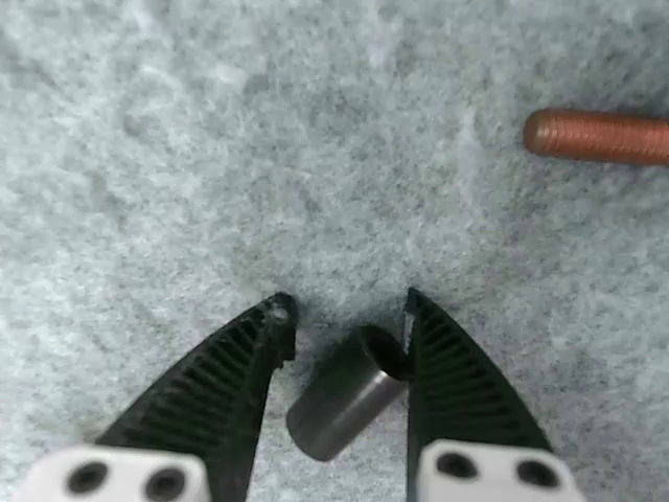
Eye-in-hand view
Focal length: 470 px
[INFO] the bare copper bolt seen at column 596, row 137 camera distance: 3.7 in
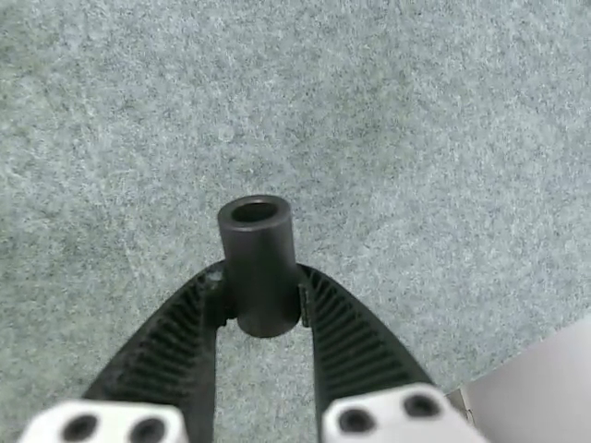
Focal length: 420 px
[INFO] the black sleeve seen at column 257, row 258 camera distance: 4.5 in
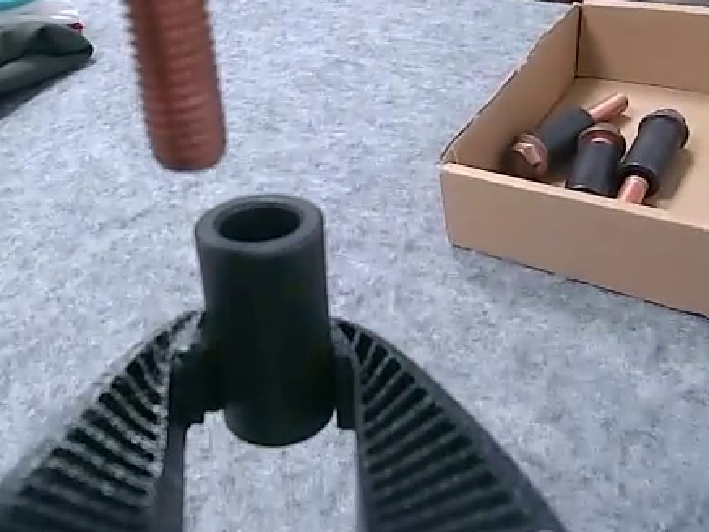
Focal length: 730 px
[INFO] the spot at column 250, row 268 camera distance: 4.3 in
